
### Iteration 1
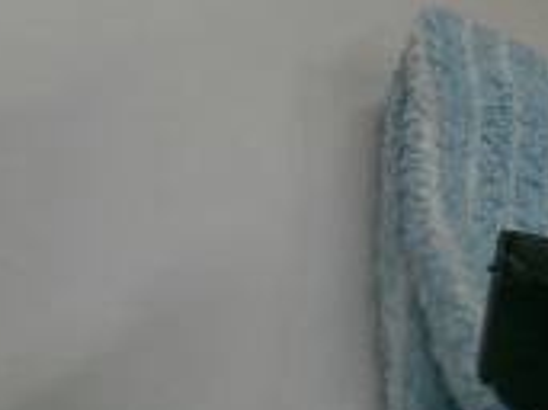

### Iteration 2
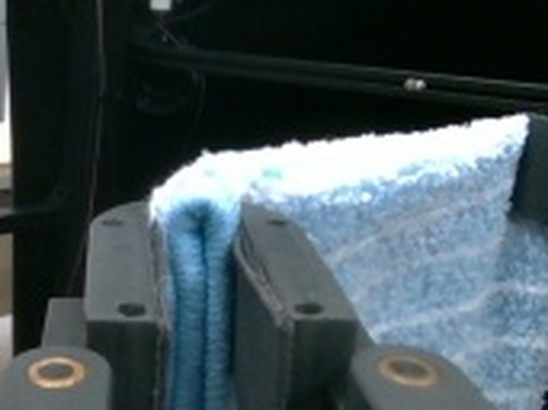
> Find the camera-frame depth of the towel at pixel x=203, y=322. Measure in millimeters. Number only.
96
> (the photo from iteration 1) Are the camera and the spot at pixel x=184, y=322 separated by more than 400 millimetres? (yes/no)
No
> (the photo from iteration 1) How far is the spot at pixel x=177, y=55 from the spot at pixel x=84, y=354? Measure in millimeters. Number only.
110
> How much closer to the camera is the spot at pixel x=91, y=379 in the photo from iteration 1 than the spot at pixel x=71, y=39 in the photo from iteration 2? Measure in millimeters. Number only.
1151
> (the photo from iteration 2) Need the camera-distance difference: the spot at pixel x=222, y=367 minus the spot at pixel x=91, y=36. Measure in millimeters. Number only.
-1183
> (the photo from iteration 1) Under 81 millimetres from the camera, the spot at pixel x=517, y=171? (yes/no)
No
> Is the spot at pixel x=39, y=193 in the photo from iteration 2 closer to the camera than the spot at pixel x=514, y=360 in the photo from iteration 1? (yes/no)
No
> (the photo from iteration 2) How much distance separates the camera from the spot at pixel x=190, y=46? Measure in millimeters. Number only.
1361
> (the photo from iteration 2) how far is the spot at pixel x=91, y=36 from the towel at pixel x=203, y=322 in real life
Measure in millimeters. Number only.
1272
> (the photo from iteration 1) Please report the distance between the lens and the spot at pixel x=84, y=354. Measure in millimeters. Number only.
150
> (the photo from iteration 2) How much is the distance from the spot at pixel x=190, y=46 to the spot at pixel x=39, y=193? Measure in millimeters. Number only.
415
